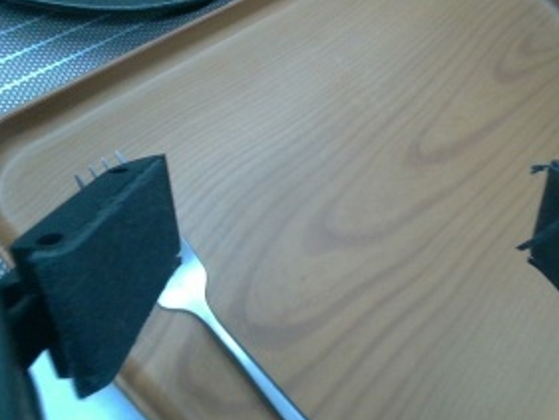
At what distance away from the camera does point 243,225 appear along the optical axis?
7.42 inches

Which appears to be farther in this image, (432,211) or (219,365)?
(432,211)

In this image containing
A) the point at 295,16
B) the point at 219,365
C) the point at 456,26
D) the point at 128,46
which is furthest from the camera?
the point at 456,26

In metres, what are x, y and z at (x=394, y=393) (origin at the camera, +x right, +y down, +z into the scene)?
(0.048, 0.076, 0.173)

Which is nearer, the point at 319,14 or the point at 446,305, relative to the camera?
the point at 446,305

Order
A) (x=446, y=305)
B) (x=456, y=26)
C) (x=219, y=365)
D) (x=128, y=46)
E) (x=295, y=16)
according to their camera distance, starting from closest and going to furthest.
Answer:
(x=219, y=365) < (x=446, y=305) < (x=128, y=46) < (x=295, y=16) < (x=456, y=26)

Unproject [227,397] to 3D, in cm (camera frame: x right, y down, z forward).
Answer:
(-1.9, 7.0, 16.1)

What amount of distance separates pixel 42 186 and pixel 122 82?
0.056 metres

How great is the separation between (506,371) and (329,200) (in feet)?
0.373

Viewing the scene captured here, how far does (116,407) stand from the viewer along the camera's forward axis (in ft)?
0.515

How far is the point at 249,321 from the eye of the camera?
0.569ft

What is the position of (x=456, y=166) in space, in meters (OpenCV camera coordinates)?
(0.096, -0.024, 0.226)

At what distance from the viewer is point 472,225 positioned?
0.699ft

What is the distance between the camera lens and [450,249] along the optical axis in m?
0.205

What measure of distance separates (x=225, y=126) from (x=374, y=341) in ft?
0.387

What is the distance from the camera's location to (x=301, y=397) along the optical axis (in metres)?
0.166

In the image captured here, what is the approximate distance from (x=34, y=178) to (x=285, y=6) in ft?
0.500

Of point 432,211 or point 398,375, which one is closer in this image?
point 398,375

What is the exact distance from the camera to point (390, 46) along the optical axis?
248mm

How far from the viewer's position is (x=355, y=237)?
197 mm

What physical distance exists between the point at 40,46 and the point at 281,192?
12.4 centimetres

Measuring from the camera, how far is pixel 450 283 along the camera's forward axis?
0.198m

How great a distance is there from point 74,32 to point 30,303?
0.181m
